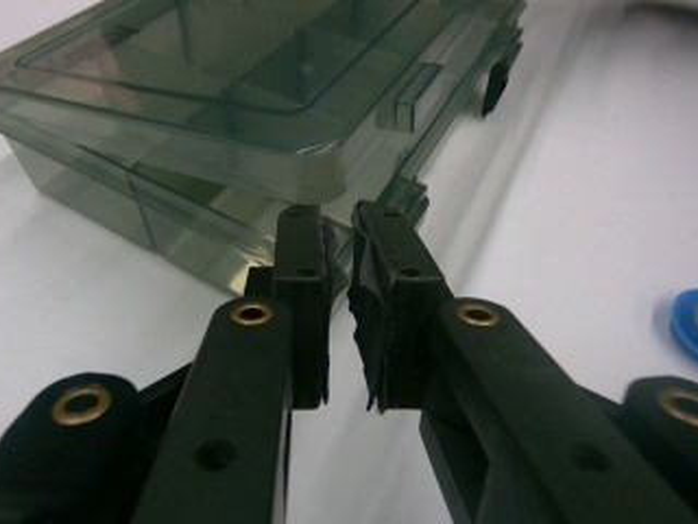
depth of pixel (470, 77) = 18.8 cm
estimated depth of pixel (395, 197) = 13.3 cm
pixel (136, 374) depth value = 13.3 cm
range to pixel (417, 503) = 12.1 cm
